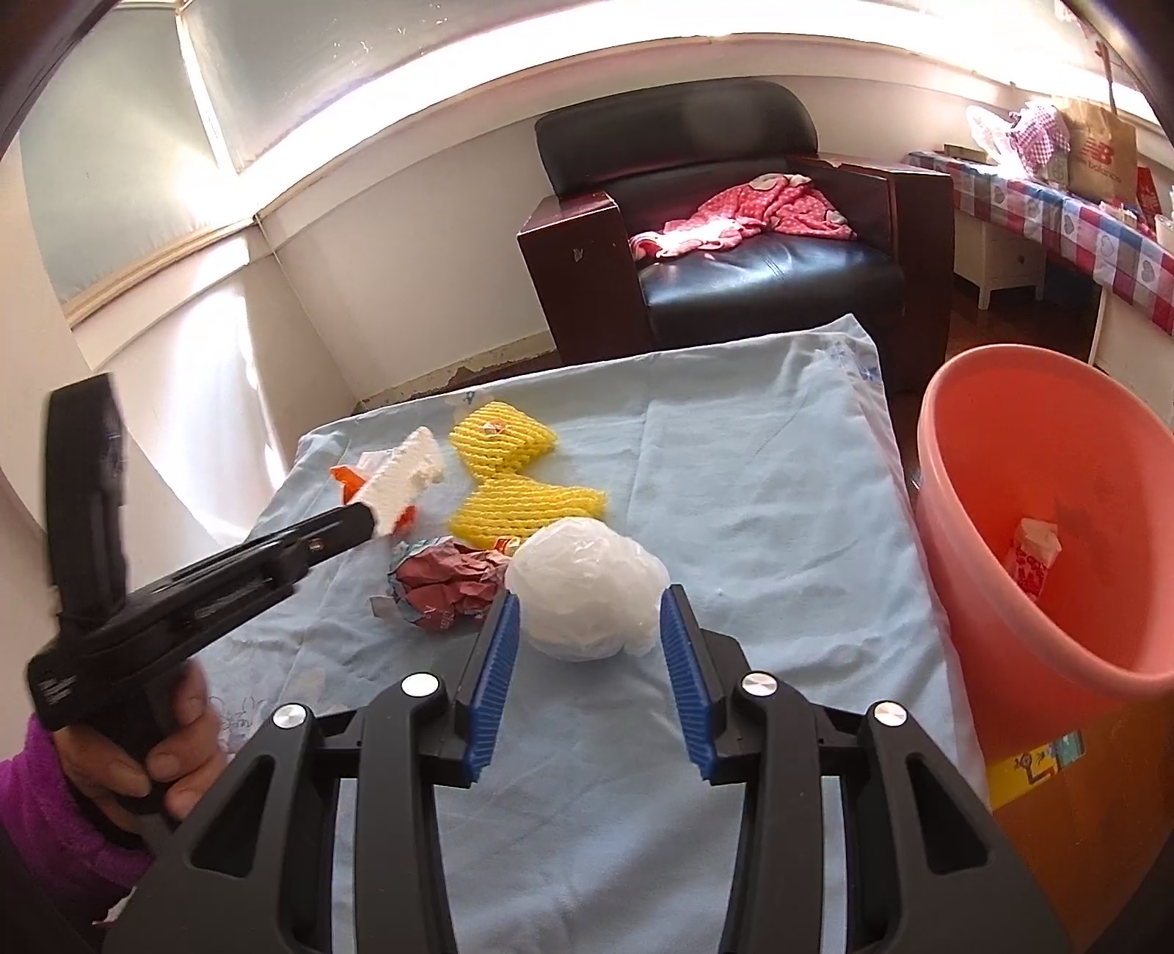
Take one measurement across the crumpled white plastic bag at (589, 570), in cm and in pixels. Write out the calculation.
Physical size ≈ 5.6 cm
Edges: (569, 661), (600, 521)
Size in the image = √((600 - 569)² + (661 - 521)²) = 143 px
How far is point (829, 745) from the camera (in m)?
0.06
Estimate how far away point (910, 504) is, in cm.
17.2
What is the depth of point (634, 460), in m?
0.27
